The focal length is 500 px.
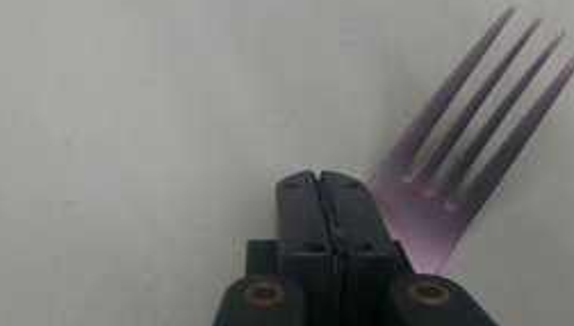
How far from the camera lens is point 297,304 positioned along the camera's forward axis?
66 millimetres

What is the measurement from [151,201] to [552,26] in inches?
4.34

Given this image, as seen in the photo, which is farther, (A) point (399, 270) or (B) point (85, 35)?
(B) point (85, 35)

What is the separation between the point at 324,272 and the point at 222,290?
4.6 centimetres

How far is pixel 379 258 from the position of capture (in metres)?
0.074

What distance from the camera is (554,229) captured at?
11.8 cm

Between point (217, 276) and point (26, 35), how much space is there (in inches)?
3.09

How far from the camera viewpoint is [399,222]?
97 mm

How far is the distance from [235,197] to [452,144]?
0.054m

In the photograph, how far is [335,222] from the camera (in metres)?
0.083

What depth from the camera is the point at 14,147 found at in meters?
0.119

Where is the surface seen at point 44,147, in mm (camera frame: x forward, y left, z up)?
(119, 59, 4)

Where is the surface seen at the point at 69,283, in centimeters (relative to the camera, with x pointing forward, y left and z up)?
(11.3, 5.1, -2.8)

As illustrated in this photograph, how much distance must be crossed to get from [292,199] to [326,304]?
0.021 meters

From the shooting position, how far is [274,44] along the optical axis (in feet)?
0.416

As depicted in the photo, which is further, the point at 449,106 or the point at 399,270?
the point at 449,106

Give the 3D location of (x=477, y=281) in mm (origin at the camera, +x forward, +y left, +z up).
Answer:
(115, -44, -28)

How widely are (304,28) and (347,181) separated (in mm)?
51

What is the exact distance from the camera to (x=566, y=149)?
12.2 centimetres

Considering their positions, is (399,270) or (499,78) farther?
(499,78)

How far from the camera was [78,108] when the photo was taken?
0.122 m
